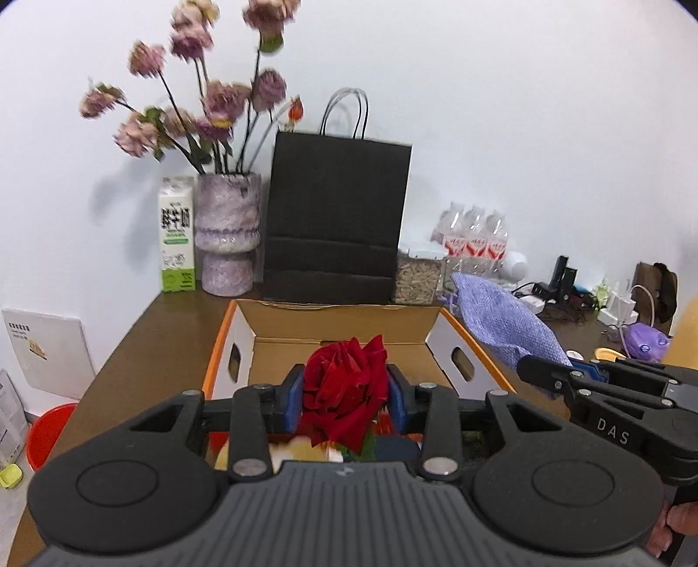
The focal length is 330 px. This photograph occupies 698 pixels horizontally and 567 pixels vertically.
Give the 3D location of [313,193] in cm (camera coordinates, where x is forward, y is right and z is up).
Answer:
(57.3, -6.1, 18.0)

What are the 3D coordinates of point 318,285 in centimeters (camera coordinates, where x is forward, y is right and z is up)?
(63.5, -5.4, 1.4)

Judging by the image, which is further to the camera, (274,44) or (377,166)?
(377,166)

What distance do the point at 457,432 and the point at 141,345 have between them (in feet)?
1.638

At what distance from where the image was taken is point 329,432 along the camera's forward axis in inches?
5.12

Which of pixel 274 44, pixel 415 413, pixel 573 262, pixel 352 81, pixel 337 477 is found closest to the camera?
pixel 337 477

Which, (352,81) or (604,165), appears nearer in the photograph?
(352,81)

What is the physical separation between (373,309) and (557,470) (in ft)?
1.467

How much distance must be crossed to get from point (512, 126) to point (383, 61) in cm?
35.1

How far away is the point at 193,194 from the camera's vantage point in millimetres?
564

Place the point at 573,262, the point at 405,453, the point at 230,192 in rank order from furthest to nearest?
the point at 573,262 > the point at 230,192 > the point at 405,453

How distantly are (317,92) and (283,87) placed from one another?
0.602 feet

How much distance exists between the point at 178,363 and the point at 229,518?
433 millimetres

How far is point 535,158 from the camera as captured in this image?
691 millimetres

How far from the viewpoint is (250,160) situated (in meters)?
0.623

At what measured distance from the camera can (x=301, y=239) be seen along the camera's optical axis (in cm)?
60.2

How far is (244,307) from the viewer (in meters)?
0.465

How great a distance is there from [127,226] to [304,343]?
53.0cm

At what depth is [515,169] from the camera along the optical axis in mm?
699

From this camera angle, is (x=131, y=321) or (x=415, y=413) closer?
(x=415, y=413)

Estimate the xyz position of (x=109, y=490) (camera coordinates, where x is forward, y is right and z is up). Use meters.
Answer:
(0.041, -0.046, -0.038)

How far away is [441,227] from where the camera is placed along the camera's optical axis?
2.364 ft

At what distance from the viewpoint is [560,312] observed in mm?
740
